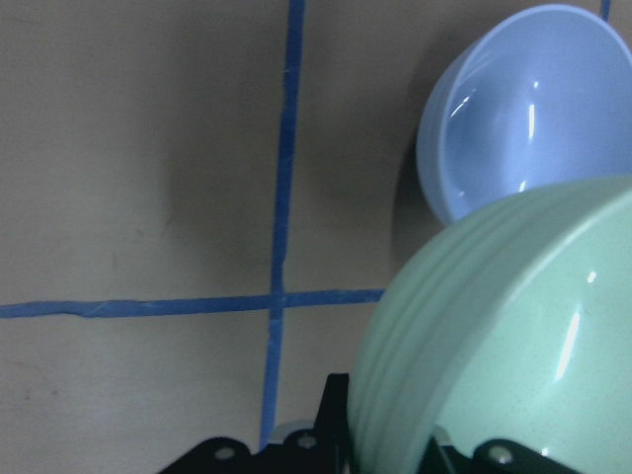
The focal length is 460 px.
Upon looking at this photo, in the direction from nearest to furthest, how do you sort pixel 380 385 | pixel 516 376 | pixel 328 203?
pixel 380 385 < pixel 516 376 < pixel 328 203

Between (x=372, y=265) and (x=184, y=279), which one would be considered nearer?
(x=184, y=279)

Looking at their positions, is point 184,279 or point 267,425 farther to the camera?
point 267,425

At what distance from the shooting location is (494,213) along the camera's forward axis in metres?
0.12

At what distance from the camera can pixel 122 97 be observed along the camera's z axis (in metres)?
0.26

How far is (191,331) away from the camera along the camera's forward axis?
0.981 ft

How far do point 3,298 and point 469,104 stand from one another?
1.025 ft

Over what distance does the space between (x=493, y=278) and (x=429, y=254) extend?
29 millimetres

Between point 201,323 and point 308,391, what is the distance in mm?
96

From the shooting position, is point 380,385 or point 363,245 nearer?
point 380,385

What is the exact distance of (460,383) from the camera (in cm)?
17.6

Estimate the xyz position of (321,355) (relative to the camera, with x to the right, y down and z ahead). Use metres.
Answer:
(-0.002, 0.087, 0.334)

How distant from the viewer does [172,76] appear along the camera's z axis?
0.26m

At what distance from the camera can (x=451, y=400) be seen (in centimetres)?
17.5

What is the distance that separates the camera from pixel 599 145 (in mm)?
313

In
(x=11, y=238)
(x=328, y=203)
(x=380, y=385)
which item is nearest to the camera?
(x=380, y=385)

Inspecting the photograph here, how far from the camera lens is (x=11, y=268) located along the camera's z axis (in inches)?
10.17

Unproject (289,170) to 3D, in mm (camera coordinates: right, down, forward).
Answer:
(-22, -42, 297)

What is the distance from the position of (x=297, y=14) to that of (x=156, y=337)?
21.7 centimetres

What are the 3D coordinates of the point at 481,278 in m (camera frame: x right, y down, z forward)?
(0.035, 0.010, 0.102)

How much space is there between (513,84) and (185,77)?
8.58 inches

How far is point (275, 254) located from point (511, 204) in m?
0.21

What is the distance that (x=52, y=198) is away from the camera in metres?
0.26
